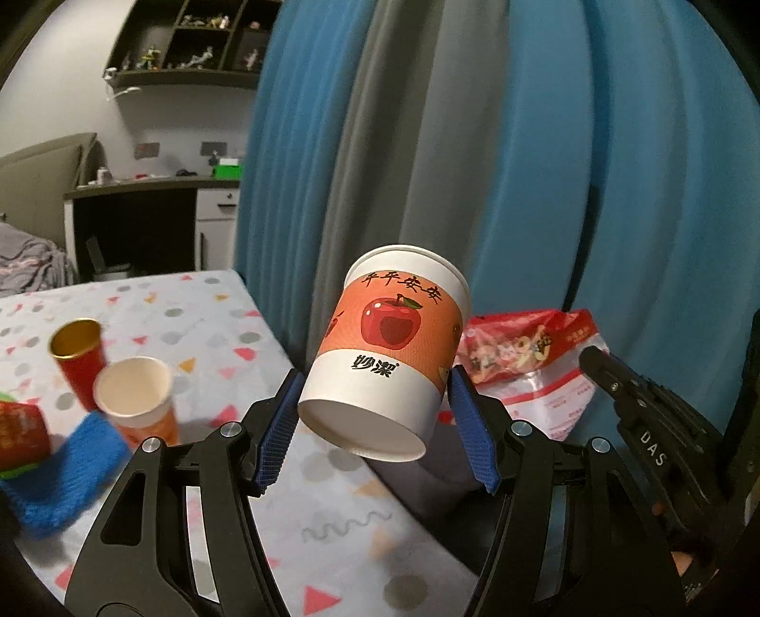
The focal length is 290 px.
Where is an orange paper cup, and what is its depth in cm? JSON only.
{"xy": [375, 384], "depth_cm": 8.7}
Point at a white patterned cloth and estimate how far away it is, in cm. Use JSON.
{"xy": [344, 549], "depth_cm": 14.8}
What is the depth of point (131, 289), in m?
0.392
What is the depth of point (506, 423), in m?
0.077
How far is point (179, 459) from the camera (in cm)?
6.1
